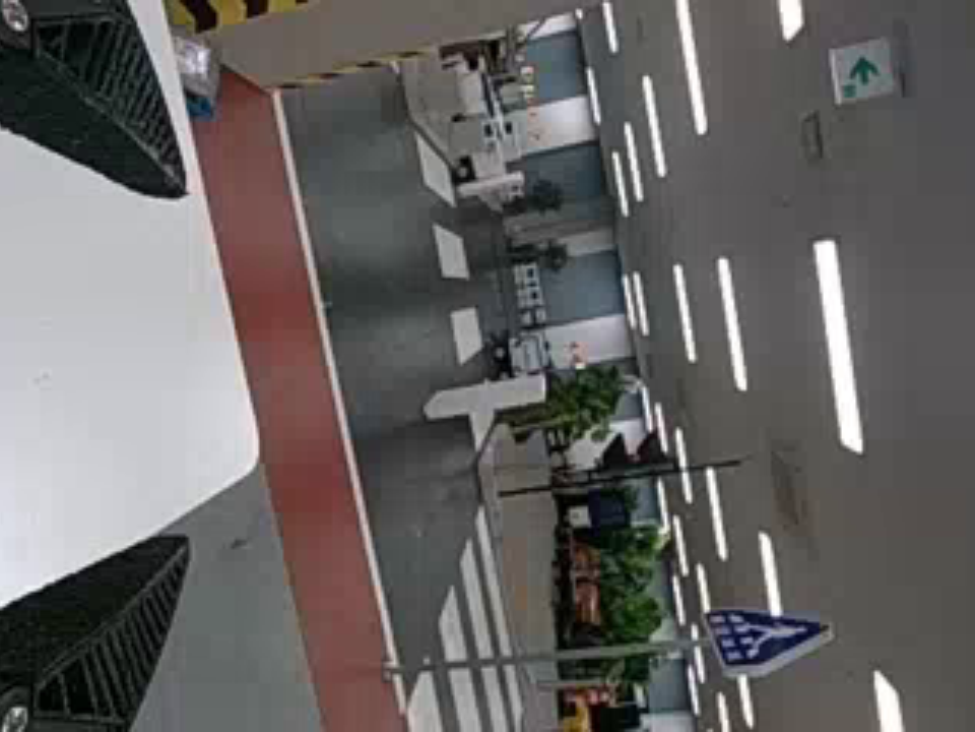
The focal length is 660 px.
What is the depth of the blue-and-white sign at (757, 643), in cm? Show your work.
Actual size ≈ 45.1 cm
Opposite edges: (714, 643), (827, 643)
Apparent size = 827 − 714 = 113 px
Depth = focal length × actual size / apparent size = 660 × 45.1 / 113 = 263.4 cm
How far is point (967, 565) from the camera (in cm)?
292.3
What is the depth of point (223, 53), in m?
2.491
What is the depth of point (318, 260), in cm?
333.9
